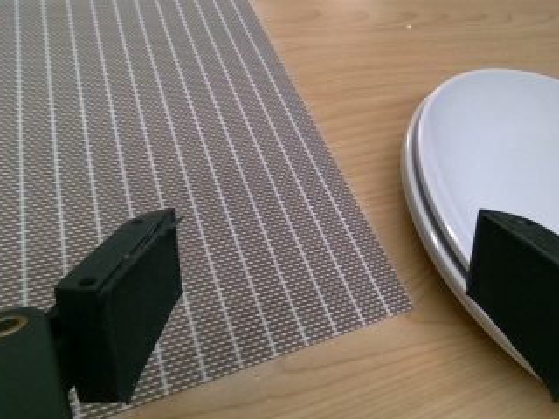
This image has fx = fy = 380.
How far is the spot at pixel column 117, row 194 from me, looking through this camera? 0.161 metres or so.
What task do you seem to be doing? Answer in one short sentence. I seem to be setting a table, perhaps about to move a plate onto the placemat.
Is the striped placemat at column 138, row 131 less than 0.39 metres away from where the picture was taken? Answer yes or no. Yes.
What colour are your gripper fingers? Black
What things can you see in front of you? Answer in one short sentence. I can see a striped placemat and a stack of glossy plates on a wooden surface, with my gripper fingers at the edges.
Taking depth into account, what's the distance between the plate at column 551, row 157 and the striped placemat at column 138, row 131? 0.233 metres
